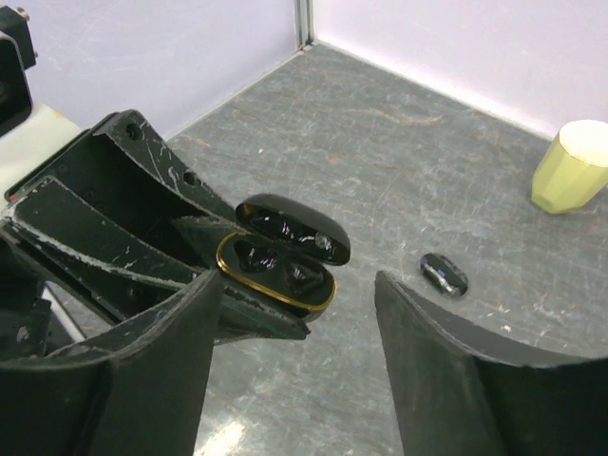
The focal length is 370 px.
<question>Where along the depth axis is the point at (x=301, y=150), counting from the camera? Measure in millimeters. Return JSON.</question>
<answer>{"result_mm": 636}</answer>
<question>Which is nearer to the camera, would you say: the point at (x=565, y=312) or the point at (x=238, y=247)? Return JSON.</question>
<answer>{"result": "point at (x=238, y=247)"}</answer>
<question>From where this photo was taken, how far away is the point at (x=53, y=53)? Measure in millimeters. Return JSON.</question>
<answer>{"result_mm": 530}</answer>
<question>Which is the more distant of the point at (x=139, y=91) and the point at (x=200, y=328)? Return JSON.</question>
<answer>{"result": "point at (x=139, y=91)"}</answer>
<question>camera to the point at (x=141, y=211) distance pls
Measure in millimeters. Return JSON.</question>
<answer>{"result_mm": 181}</answer>
